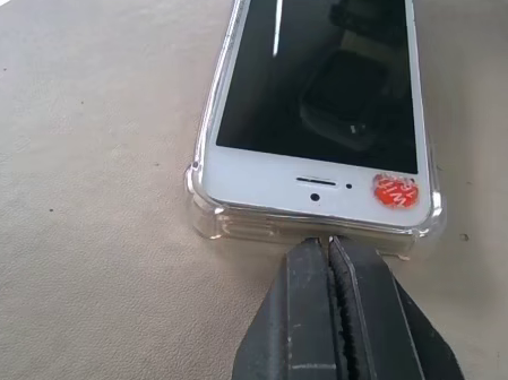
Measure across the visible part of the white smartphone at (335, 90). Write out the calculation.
Physical size ~ 5.7 cm
Edge pixels: (221, 90), (420, 90)
Size in the image = 420 - 221 = 199 px
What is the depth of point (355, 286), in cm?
7.7
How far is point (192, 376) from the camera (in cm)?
8.6
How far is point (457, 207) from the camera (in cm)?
11.7
